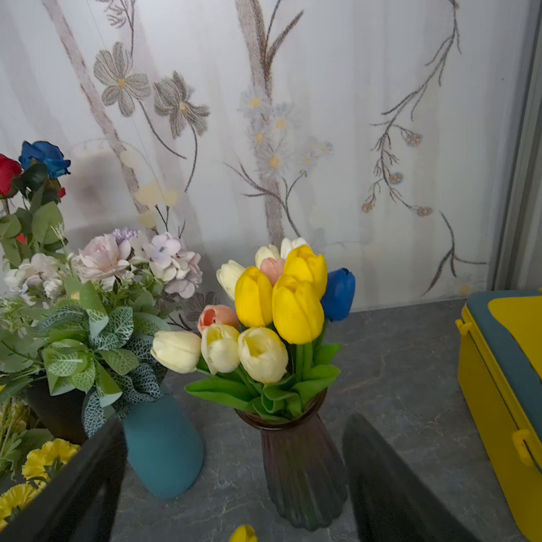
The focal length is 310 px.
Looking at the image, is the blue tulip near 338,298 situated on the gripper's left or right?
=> right
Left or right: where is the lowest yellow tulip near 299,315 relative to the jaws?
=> right
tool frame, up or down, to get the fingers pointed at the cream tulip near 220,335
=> down
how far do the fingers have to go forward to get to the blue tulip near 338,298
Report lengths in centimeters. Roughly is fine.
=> 16 cm
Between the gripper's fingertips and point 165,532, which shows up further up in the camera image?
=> the gripper's fingertips
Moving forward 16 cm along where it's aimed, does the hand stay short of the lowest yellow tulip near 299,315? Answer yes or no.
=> no
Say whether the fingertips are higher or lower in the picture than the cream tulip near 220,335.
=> lower
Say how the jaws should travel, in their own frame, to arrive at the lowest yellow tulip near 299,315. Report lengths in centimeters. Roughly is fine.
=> right 5 cm; down 3 cm; forward 11 cm
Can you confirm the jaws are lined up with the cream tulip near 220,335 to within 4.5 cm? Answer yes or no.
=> no
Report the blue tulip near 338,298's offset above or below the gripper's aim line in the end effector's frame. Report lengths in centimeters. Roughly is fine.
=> down 5 cm
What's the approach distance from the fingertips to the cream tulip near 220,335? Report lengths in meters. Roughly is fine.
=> 0.12 m
